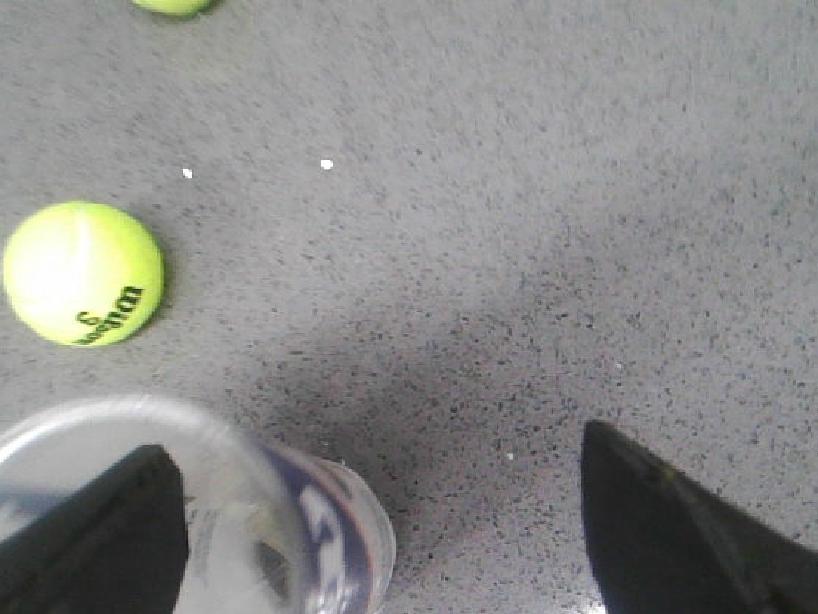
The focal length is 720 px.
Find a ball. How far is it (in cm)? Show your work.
Location: (83, 272)
Opposite edges: (82, 200), (82, 346)
Size in pixels = 346 - 200 = 146 px
True size ≈ 6.6 cm
Depth = focal length · true size / size in pixels = 720 · 6.6 / 146 = 32.5 cm
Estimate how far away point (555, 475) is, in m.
0.327
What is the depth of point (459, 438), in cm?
33.6
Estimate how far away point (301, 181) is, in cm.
38.3
